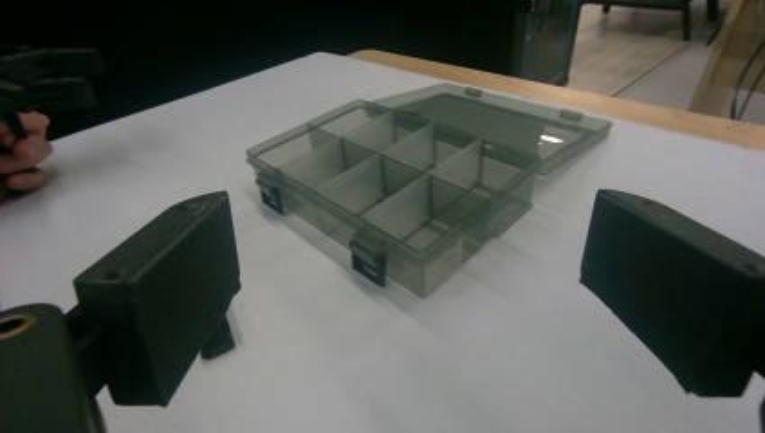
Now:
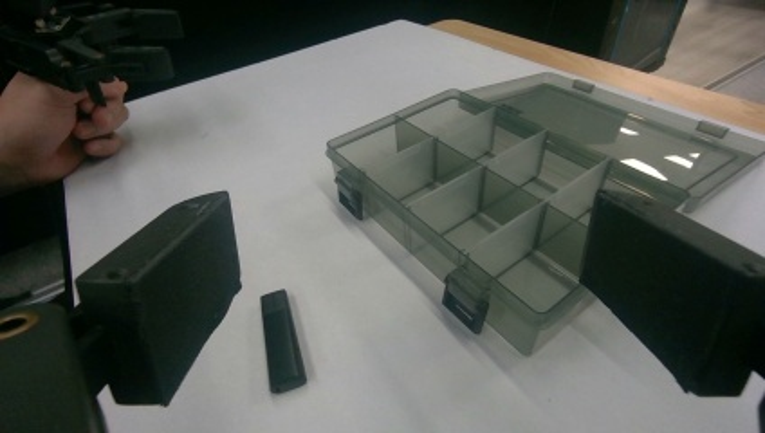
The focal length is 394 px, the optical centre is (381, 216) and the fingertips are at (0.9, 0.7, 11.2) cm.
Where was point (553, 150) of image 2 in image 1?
[444, 140]
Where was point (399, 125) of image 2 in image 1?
[313, 132]
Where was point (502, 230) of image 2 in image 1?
[394, 197]
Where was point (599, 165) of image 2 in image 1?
[472, 144]
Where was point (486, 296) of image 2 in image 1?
[382, 250]
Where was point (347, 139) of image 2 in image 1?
[266, 147]
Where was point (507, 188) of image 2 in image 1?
[409, 173]
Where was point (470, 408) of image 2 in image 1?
[376, 344]
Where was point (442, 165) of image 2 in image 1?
[352, 161]
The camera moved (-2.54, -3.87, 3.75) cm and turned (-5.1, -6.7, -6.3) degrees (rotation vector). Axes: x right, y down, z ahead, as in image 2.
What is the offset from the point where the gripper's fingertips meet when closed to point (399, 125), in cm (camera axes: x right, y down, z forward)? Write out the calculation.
In image 1: (313, 132)
Lens distortion: small
Without the rotation = (313, 132) rotated by (5.1, 6.7, 6.3) degrees = (370, 91)
Disparity in y = 91 - 125 = -34 px
Pixels from centre = 91 - 216 = -125 px
Depth = (focal length * move down - pixels from centre * move ahead) / disparity = (394 * (-3.87) - (-125) * 3.75) / (-34) = (-1524.78 - (-468.75)) / (-34) = -1056.03 / (-34) = 31.1 cm
Right of the camera = (x - centre x) * depth / focal length = (399 - 381) * 31.1 / 394 = 1.4 cm
Down from the camera = (y - centre y) * depth / focal length = (125 - 216) * 31.1 / 394 = -7.2 cm
Offset = (right, down, depth) - fingertips = (1.4, -7.2, 31.1) - (0.9, 0.7, 11.2) = (0.5, -7.9, 19.9) cm
Is that point where the fingertips would close? no
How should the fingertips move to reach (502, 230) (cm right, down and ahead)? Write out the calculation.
In image 1: (394, 197)
Lens distortion: small
Without the rotation = (394, 197) rotated by (5.1, 6.7, 6.3) degrees = (445, 165)
Disparity in y = 165 - 230 = -65 px
Pixels from centre = 165 - 216 = -51 px
Depth = (focal length * move down - pixels from centre * move ahead) / disparity = (394 * (-3.87) - (-51) * 3.75) / (-65) = (-1524.78 - (-191.25)) / (-65) = -1333.53 / (-65) = 20.5 cm
Right of the camera = (x - centre x) * depth / focal length = (502 - 381) * 20.5 / 394 = 6.3 cm
Down from the camera = (y - centre y) * depth / focal length = (230 - 216) * 20.5 / 394 = 0.7 cm
Offset = (right, down, depth) - fingertips = (6.3, 0.7, 20.5) - (0.9, 0.7, 11.2) = (5.4, 0.0, 9.3) cm
Is that point where the fingertips would close? no
